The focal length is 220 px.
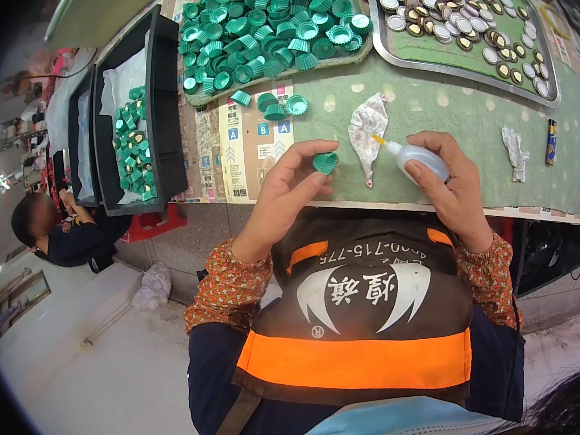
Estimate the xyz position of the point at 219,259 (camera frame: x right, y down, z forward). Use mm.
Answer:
(-103, 61, 310)

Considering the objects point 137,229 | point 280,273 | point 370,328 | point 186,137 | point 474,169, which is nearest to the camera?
point 474,169

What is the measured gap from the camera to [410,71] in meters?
0.230

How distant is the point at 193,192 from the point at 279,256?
0.790 feet

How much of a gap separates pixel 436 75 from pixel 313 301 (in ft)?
1.146

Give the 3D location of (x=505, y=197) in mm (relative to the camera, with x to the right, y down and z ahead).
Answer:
(335, -33, 227)

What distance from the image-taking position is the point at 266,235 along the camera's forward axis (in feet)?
0.866

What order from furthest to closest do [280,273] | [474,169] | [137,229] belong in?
[137,229] > [280,273] > [474,169]

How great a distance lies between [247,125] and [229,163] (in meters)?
0.074

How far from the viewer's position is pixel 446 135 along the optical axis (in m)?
0.178

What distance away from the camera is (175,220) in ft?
4.769

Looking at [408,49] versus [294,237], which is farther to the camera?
[294,237]

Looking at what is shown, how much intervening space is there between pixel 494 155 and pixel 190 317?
1.843ft

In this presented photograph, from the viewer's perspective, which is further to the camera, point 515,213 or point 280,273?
point 280,273

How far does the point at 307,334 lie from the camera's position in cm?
22.9

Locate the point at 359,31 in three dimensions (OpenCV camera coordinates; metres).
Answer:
(0.088, -0.255, 0.214)

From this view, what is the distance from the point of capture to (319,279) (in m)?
0.269

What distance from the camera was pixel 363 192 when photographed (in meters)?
0.315

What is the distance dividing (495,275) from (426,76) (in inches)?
11.32

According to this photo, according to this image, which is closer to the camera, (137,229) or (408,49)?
(408,49)

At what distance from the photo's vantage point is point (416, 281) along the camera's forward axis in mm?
210

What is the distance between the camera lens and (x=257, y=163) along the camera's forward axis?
1.180ft

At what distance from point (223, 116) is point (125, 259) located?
270.9cm
